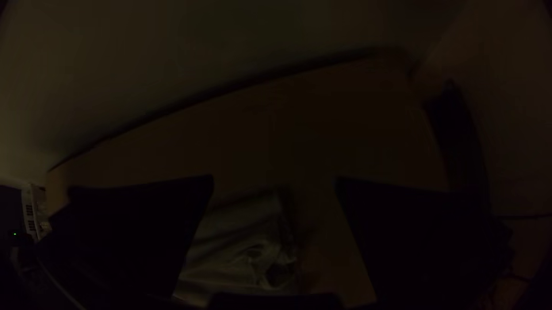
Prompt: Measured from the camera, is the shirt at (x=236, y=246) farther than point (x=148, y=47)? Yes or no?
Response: Yes

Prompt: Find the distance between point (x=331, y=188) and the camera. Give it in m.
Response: About 0.28 meters from the camera.

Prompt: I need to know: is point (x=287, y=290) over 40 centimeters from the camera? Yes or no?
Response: No

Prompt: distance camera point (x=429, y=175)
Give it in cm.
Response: Approximately 26 centimeters.

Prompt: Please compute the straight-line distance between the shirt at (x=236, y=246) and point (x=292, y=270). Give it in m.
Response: Best guess: 0.09 meters.

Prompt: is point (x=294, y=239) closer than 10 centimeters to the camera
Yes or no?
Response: No

